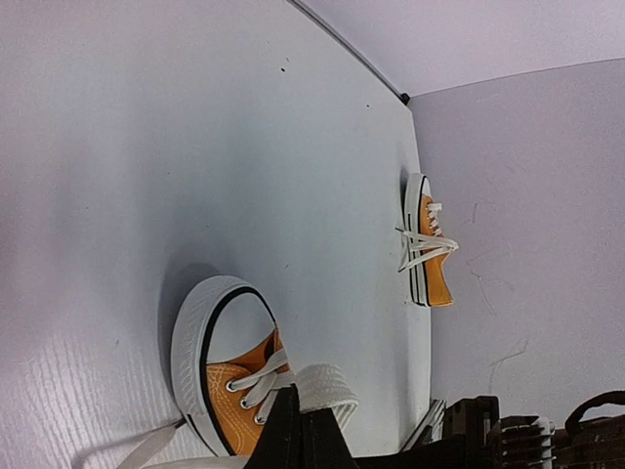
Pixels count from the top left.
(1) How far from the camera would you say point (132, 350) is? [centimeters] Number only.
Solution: 17.8
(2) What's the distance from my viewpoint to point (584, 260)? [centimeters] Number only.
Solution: 51.9
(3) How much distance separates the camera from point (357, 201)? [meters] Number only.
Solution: 0.440
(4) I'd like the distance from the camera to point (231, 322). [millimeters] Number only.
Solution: 197
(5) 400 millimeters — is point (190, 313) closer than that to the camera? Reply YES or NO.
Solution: YES.
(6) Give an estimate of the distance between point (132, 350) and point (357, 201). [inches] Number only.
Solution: 13.2
